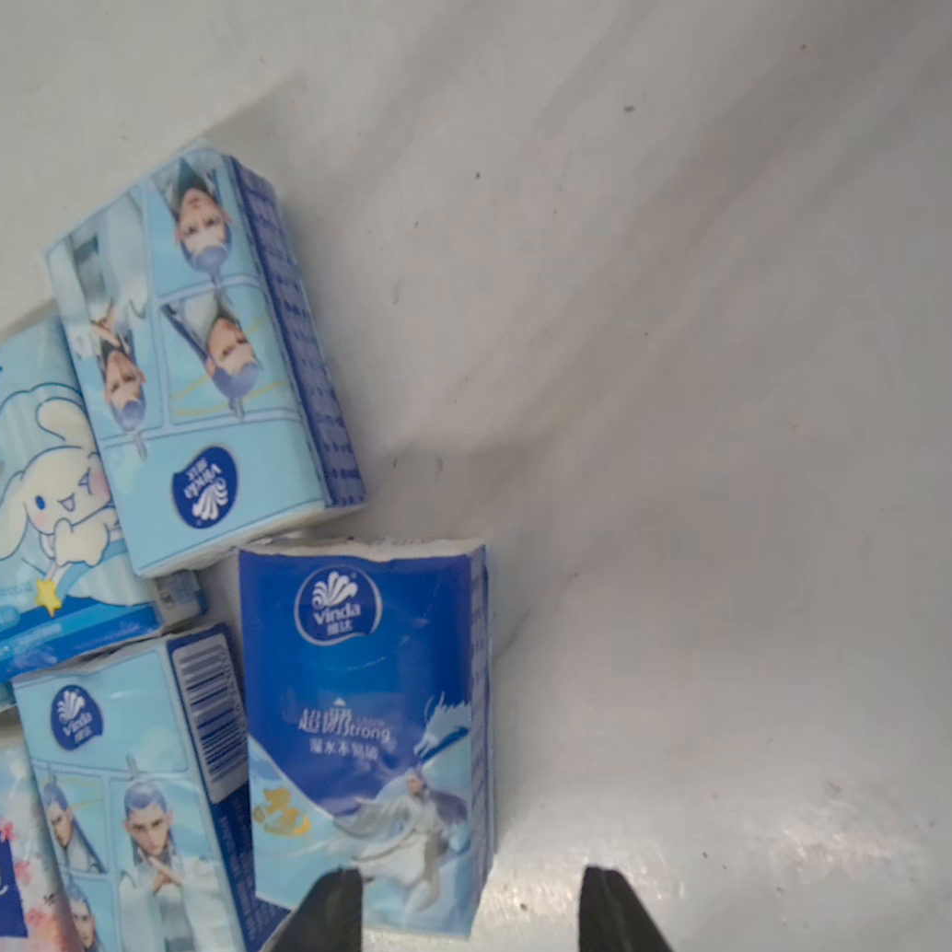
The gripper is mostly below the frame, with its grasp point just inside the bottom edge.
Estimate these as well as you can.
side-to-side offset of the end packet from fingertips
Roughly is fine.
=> 0.02m left
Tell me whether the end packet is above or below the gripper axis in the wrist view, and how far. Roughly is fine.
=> 0.01m up
